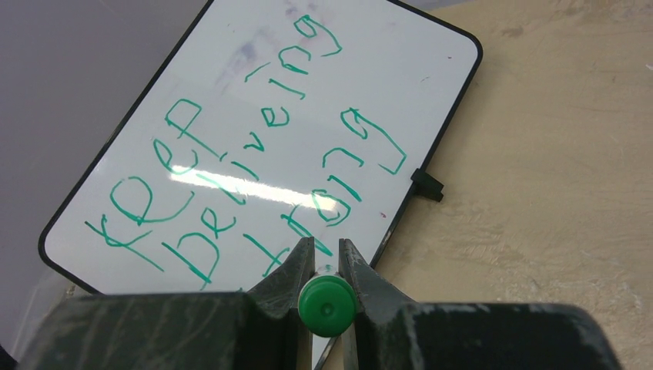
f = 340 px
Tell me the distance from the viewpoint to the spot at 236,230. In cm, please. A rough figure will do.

32 cm

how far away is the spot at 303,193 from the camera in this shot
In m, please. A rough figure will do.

0.33 m

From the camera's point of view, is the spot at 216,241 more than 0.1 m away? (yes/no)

yes

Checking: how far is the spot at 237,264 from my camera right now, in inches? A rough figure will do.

12 in

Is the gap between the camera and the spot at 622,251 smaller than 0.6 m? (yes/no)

yes

